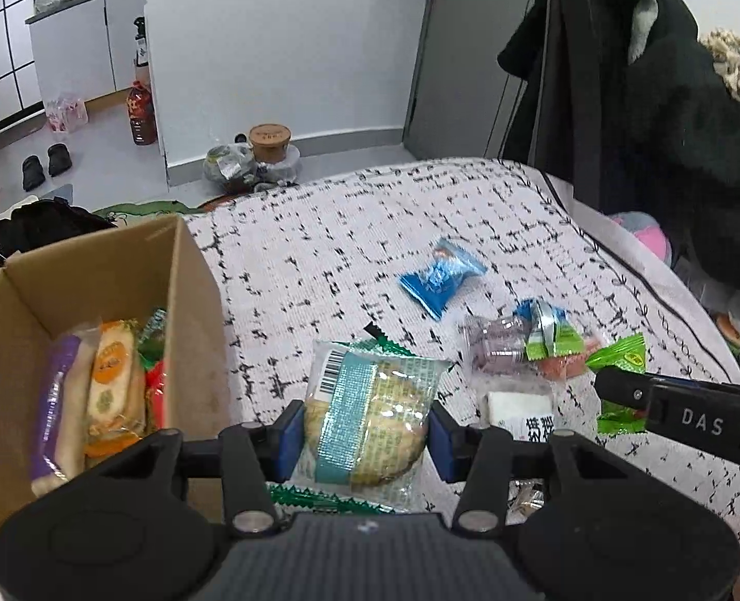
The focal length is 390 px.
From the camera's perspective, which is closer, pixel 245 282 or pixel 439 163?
pixel 245 282

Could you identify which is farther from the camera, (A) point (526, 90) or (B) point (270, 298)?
(A) point (526, 90)

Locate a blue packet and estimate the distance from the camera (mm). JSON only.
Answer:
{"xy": [440, 277], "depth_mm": 293}

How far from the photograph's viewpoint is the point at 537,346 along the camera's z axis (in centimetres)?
25.0

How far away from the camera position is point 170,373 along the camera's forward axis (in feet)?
0.471

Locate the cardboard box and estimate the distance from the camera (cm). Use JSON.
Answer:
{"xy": [192, 303], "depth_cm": 19.6}

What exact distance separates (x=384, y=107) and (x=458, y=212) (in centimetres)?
119.6

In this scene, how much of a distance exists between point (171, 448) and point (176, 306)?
10.8 cm

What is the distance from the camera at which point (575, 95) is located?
13.64 inches

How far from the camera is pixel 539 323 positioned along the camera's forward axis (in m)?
0.253

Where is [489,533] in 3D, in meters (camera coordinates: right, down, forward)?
(0.021, 0.040, 0.055)

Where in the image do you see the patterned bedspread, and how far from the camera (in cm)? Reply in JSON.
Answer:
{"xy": [318, 241], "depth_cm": 34.0}

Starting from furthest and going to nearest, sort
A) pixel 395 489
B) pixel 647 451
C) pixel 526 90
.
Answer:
pixel 526 90
pixel 647 451
pixel 395 489

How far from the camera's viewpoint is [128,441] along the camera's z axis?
19.0 centimetres

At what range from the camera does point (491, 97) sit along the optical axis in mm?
1032

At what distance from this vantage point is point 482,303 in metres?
0.313

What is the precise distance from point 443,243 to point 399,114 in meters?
1.326

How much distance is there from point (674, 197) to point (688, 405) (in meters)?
0.355

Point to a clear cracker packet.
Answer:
[367,412]

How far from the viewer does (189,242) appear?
8.40 inches

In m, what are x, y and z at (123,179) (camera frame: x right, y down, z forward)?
(-0.945, -0.479, 1.211)
